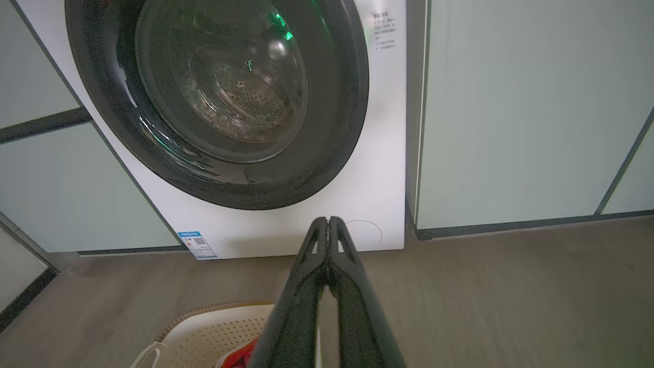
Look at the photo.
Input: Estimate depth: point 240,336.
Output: It's 49 centimeters away.
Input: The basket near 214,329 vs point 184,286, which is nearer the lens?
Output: The basket near 214,329 sits closer.
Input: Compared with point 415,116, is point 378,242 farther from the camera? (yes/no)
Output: Yes.
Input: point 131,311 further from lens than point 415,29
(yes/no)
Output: Yes.
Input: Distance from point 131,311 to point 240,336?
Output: Close to 42 centimeters.
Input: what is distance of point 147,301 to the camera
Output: The depth is 70 centimeters.
